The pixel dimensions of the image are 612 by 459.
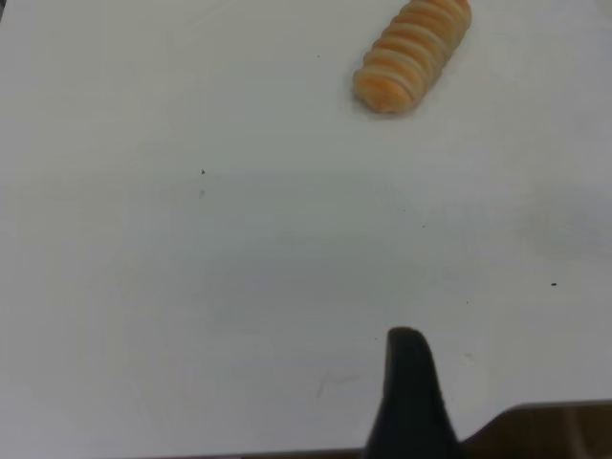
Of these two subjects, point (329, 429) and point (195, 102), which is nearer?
point (329, 429)

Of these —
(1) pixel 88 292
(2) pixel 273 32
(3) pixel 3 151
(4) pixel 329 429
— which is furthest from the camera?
(2) pixel 273 32

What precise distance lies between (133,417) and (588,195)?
39.4 cm

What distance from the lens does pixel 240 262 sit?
0.463 m

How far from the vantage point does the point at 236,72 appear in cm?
55.3

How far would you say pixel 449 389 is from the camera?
416 mm

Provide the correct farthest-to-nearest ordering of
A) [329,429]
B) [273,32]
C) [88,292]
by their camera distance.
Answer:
[273,32] > [88,292] > [329,429]

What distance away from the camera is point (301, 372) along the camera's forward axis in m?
0.423

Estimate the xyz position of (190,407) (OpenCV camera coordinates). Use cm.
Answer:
(-8.5, 12.0, 41.3)

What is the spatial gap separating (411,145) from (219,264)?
0.643 ft

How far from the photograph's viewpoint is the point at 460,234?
47.2 centimetres

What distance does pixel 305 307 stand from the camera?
44.5cm

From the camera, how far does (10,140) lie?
0.521 meters

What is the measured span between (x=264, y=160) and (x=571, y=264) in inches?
10.35

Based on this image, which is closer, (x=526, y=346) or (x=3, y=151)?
(x=526, y=346)

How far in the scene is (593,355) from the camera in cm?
42.7

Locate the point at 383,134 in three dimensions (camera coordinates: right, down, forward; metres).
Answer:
(0.063, -0.091, 0.518)

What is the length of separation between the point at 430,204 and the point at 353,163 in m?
0.075

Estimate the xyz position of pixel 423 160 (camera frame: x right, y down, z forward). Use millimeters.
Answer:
(95, -66, 505)

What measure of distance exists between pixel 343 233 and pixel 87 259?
205mm

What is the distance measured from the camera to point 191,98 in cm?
54.0

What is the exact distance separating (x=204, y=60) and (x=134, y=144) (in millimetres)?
111

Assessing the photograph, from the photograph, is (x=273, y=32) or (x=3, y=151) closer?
(x=3, y=151)
